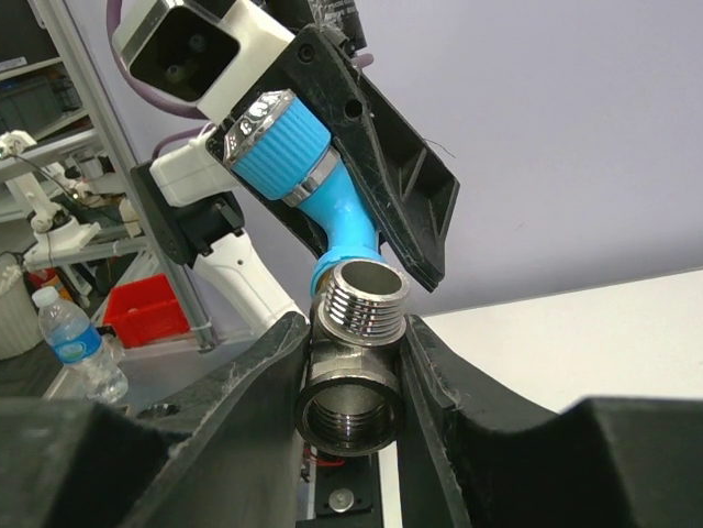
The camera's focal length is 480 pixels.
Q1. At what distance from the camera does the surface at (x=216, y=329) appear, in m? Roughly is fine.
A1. I'd estimate 0.87m.

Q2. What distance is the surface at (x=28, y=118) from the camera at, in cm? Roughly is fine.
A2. Close to 226cm.

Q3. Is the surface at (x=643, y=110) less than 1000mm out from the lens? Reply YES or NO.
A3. YES

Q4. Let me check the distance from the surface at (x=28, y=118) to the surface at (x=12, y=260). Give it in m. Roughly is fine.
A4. I'd say 0.73m.

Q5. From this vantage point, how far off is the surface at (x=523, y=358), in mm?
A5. Somewhere near 703mm.

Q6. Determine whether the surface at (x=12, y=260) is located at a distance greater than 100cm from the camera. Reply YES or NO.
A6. YES

